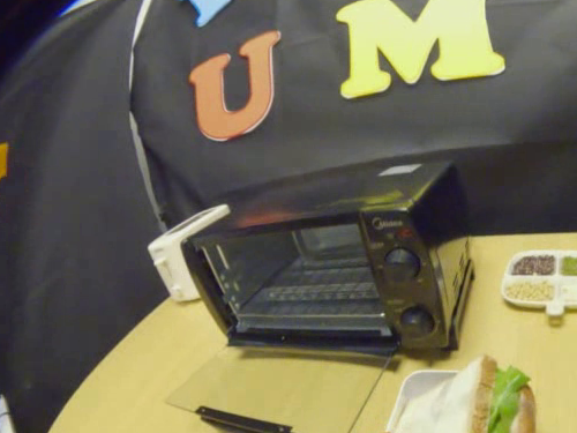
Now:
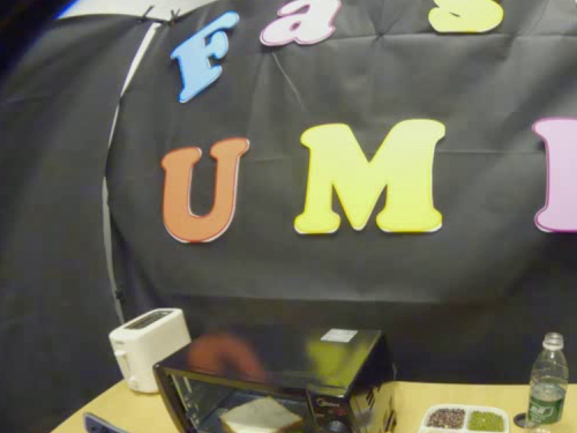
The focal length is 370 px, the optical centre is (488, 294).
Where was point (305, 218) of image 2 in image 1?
[352, 83]
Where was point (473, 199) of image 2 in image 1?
[536, 41]
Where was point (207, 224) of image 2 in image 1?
[245, 115]
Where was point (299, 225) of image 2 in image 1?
[346, 91]
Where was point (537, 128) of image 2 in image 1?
out of view
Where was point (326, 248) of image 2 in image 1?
[378, 109]
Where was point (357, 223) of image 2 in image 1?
[410, 77]
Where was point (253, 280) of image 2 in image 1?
[302, 157]
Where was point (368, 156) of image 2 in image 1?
[413, 17]
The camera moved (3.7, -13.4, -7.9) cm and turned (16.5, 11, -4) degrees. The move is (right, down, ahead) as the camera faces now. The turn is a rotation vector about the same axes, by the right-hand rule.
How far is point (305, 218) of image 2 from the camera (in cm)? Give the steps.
Same point in image 1: (352, 83)
Lens distortion: too large to triangulate
Depth ≈ 72.8 cm
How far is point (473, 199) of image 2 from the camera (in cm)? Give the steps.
Same point in image 1: (536, 41)
Lens distortion: too large to triangulate
Depth ≈ 74.6 cm
